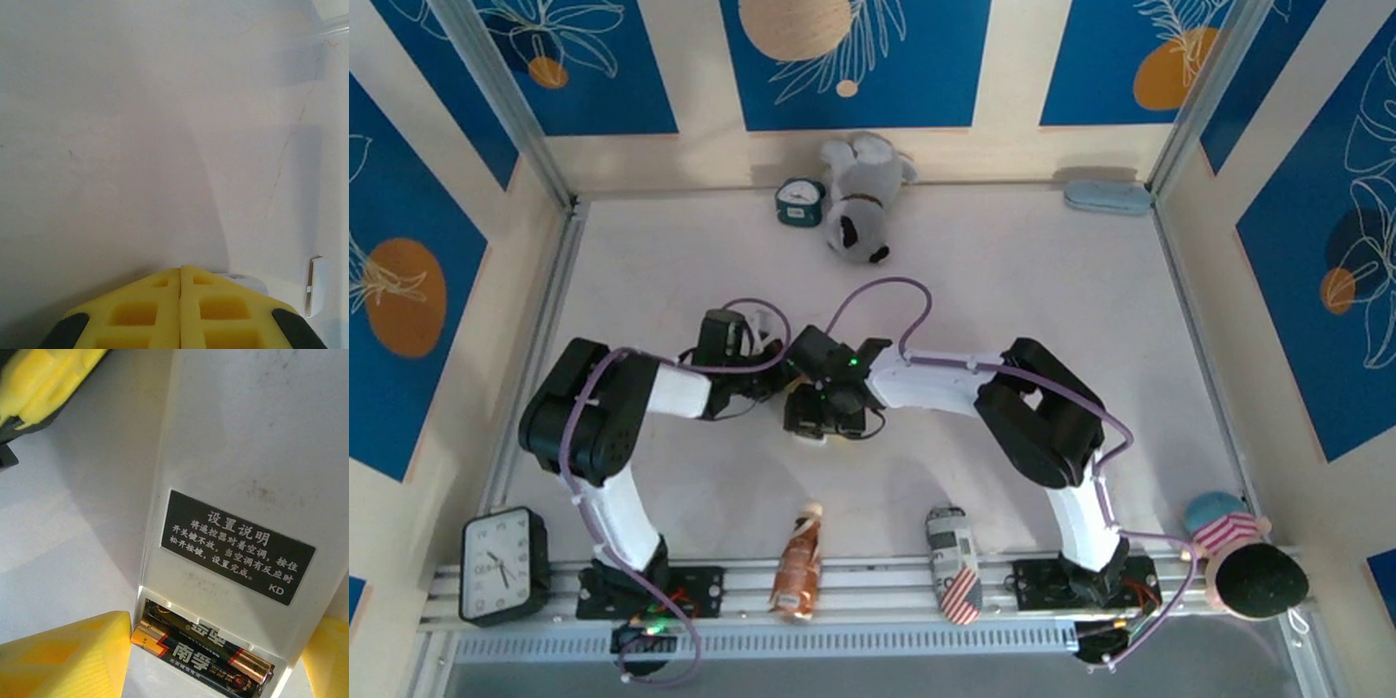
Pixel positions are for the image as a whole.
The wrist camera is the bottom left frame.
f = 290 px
[request] Relative to the gripper, is the remote control near [275, 458] on the left?
[reply] No
